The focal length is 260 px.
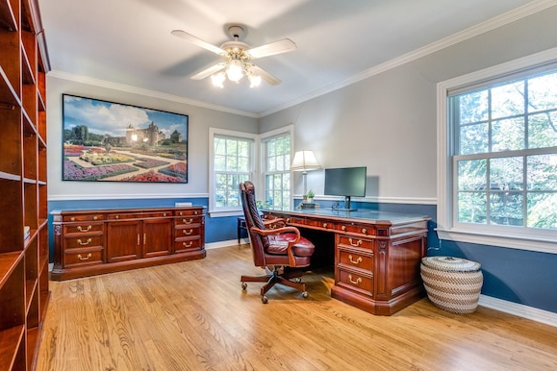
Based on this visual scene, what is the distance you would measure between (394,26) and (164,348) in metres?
3.23

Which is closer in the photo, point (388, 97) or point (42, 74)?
point (42, 74)

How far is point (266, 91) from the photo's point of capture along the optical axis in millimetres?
4098

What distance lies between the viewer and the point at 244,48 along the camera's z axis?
243 cm

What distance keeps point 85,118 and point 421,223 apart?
14.2 ft

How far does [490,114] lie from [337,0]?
5.77ft

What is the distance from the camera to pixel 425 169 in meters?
2.84

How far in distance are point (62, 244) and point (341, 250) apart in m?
3.15

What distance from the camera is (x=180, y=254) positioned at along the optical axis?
380cm

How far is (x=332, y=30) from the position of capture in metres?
2.53

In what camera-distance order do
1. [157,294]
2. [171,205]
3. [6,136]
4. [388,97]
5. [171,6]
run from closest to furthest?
[6,136] < [171,6] < [157,294] < [388,97] < [171,205]

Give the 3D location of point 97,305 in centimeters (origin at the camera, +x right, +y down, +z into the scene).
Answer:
(-166, 110, 237)

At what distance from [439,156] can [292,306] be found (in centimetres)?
208

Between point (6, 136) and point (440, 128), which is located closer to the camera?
point (6, 136)

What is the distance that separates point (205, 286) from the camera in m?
2.83

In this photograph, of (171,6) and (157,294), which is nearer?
(171,6)

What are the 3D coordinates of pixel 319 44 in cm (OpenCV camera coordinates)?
(42, -145, 278)

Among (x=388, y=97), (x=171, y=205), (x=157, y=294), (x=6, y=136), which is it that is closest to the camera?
(x=6, y=136)

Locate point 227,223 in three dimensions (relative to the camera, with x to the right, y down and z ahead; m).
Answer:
(-0.94, 0.70, 4.83)

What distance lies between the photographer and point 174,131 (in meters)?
4.28

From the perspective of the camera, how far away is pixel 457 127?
2717 millimetres

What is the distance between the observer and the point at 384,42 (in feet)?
9.06

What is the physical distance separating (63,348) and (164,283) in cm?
124
